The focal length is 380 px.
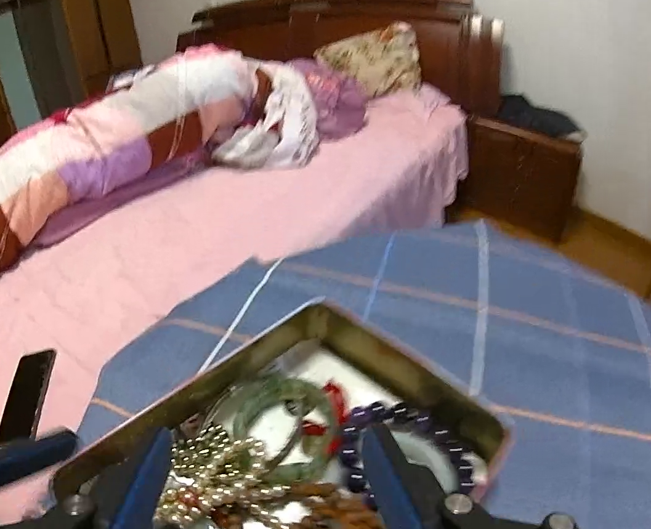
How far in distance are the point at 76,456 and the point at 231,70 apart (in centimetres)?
102.1

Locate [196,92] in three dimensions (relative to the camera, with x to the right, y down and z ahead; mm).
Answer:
(-298, -446, 841)

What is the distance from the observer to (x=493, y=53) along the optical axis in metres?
1.375

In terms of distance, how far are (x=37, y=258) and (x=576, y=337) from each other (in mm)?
938

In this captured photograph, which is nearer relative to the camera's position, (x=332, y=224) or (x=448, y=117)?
(x=332, y=224)

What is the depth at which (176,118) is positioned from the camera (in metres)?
0.823

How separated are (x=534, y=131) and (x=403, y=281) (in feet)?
5.006

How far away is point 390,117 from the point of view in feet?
4.553

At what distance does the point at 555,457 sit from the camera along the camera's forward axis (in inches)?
7.38

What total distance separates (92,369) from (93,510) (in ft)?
1.470

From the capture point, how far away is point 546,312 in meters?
0.287

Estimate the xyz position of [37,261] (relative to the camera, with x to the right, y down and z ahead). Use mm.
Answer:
(-619, -35, 655)

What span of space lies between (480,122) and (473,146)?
11.3 cm

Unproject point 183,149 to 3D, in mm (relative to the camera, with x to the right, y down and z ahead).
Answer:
(-345, -305, 884)

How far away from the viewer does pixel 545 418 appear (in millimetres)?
211

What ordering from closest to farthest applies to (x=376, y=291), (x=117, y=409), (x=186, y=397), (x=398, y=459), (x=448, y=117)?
(x=398, y=459), (x=186, y=397), (x=117, y=409), (x=376, y=291), (x=448, y=117)

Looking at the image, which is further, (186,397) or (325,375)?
(325,375)

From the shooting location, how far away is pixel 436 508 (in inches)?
2.79

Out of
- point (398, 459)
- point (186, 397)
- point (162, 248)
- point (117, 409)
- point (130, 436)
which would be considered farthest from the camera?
point (162, 248)

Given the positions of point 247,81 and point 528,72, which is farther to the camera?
point 528,72

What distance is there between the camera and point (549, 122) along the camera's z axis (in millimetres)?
1398

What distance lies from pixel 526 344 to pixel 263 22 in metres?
2.240

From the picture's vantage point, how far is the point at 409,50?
4.930 feet
